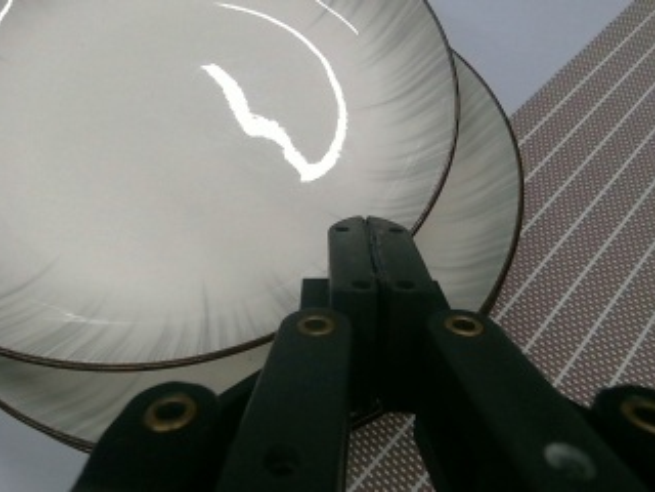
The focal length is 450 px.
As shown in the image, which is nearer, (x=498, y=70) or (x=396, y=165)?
(x=396, y=165)

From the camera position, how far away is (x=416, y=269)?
0.278ft

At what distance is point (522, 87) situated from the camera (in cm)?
21.0

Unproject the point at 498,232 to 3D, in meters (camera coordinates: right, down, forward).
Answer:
(0.050, -0.004, 0.131)

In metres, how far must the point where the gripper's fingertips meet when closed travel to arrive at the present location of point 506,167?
0.07

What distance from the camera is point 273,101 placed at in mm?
185

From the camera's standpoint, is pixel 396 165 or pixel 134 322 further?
pixel 396 165

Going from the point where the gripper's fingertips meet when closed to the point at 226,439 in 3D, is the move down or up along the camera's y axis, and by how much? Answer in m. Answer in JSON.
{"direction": "down", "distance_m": 0.020}

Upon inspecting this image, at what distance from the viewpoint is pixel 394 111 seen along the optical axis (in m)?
0.17

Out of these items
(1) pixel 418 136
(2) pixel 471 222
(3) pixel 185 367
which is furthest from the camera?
(1) pixel 418 136

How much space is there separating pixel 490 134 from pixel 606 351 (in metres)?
0.08

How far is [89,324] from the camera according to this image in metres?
0.13

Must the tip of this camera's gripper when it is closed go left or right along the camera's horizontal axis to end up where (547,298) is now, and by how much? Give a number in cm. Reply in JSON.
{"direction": "right", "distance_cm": 6.7}

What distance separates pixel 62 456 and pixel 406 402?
0.356 feet

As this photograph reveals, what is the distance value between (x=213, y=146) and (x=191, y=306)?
6.8cm

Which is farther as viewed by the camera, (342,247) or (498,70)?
(498,70)

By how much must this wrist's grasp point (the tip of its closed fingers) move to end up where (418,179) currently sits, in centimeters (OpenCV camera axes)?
(2.2, -2.9, 4.0)

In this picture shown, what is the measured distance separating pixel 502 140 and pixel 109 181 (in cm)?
14.4

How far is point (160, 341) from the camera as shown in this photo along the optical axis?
5.16 inches

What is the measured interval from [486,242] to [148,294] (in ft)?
0.35

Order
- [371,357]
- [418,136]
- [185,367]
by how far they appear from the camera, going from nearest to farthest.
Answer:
[371,357] → [185,367] → [418,136]

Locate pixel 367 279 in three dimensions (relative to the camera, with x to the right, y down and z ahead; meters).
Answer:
(0.007, 0.006, 0.083)

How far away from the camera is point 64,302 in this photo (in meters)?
0.14

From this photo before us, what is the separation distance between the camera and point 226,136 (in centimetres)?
17.9

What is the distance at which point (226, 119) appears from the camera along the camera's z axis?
0.18 meters

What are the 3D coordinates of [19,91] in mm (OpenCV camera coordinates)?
(-128, -64, 184)

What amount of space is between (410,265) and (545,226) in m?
0.11
